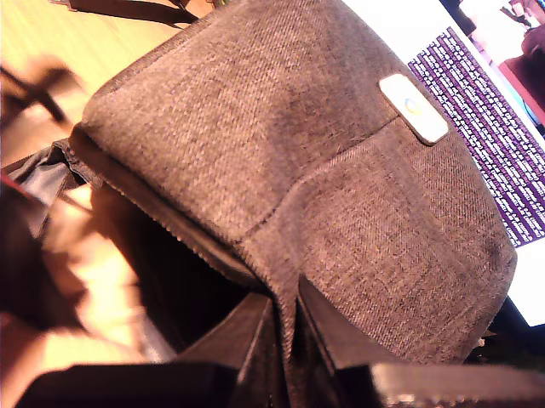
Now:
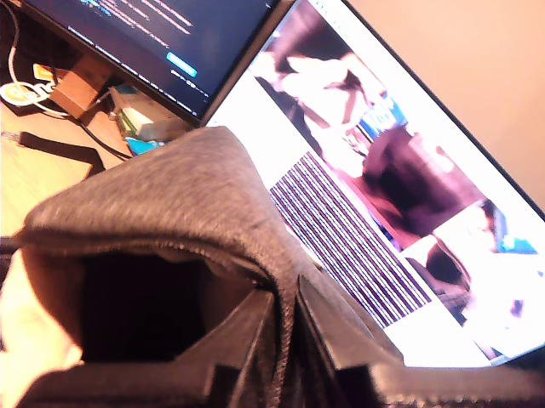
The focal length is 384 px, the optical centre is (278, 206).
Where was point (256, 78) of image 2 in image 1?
out of view
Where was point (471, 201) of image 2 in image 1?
out of view
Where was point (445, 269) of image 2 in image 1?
out of view
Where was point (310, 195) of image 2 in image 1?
[445, 87]
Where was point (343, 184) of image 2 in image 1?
[494, 69]
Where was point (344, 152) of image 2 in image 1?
[502, 27]
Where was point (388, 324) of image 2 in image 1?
[526, 243]
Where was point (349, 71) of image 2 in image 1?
out of view
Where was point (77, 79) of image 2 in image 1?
out of view
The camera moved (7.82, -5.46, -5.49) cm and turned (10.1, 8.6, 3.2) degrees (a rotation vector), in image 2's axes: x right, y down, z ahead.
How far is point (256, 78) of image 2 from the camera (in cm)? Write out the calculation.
Same point in image 1: out of view, so can't triangulate
Estimated depth ≈ 59.7 cm
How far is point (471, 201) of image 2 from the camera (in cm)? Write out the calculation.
Same point in image 1: out of view, so can't triangulate
Estimated depth ≈ 48.5 cm
